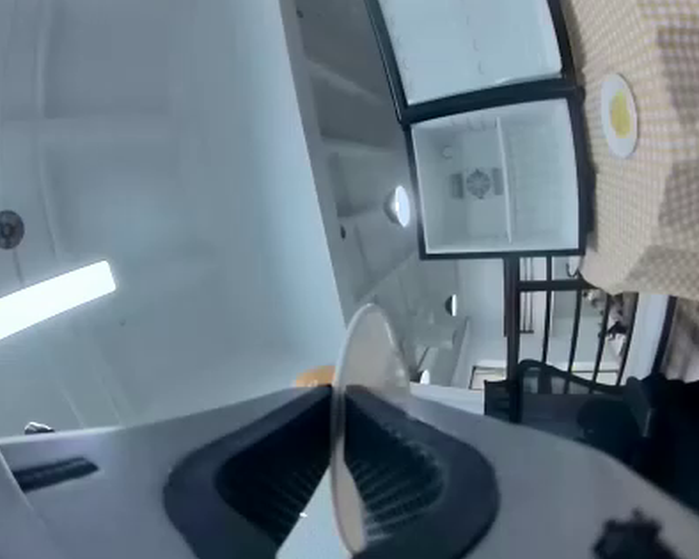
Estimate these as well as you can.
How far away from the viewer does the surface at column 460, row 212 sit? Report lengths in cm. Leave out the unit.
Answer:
87.4
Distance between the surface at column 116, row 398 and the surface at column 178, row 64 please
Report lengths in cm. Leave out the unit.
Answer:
332.0
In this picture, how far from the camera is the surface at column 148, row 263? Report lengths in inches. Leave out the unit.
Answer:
82.8
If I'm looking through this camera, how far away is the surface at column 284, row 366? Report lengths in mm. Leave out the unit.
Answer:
2711
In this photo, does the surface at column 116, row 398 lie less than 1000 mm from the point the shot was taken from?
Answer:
No
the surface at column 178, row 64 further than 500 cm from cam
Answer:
No
